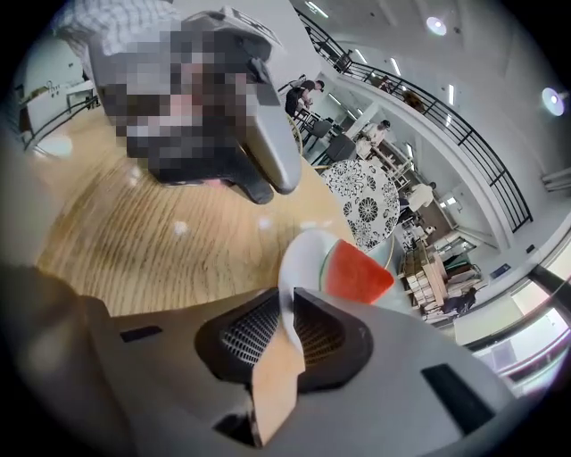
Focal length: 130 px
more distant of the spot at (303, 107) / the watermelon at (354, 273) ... the spot at (303, 107)
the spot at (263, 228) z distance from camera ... 14 centimetres
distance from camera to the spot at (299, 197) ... 21 centimetres
